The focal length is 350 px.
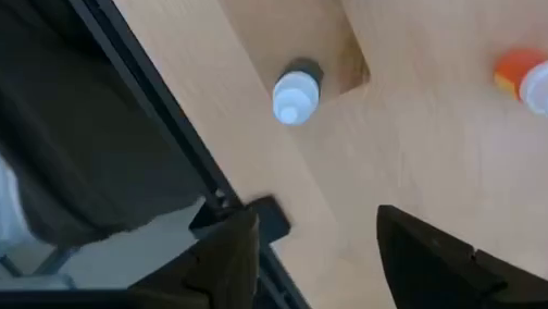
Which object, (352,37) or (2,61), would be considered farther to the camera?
(2,61)

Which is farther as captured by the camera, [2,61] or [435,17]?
[2,61]

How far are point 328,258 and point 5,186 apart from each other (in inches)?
17.24

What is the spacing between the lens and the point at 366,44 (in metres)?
0.150

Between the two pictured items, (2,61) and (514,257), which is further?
(2,61)

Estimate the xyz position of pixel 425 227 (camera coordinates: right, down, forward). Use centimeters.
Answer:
(3.7, 1.8, 8.5)

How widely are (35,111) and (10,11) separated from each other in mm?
101

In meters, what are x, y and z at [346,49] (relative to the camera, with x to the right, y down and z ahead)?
(0.032, -0.046, 0.152)

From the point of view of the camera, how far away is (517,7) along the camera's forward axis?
13.4 centimetres

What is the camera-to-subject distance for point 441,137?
0.165 meters

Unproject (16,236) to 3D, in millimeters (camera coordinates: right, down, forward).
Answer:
(-356, 114, 491)

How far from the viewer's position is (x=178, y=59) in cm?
16.5

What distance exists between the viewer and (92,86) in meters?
0.365

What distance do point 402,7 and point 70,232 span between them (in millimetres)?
497

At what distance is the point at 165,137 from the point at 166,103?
1.9 centimetres

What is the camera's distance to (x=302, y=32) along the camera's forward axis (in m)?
0.152

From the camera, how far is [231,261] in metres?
0.069

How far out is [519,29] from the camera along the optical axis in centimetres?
13.8

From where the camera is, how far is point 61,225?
18.47 inches

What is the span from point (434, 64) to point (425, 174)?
56mm

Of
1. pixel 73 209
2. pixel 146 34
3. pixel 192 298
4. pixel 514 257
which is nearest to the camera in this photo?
pixel 192 298

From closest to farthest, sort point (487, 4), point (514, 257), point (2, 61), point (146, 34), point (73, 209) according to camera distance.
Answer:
point (487, 4) < point (146, 34) < point (514, 257) < point (2, 61) < point (73, 209)

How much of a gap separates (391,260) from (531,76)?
8.8 cm
